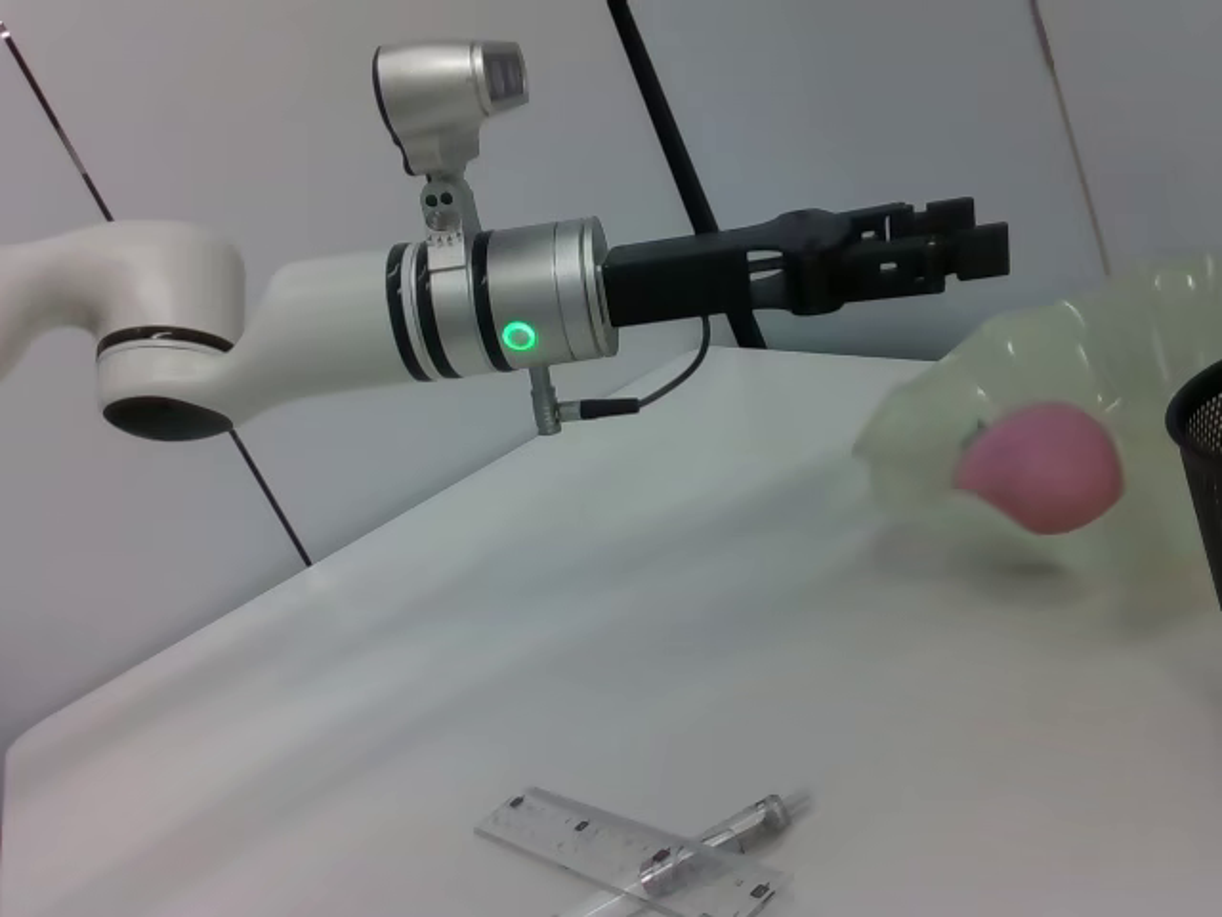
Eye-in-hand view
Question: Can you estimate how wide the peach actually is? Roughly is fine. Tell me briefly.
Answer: 6 centimeters, roughly.

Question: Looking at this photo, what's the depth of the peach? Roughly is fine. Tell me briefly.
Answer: About 44 centimeters from the camera.

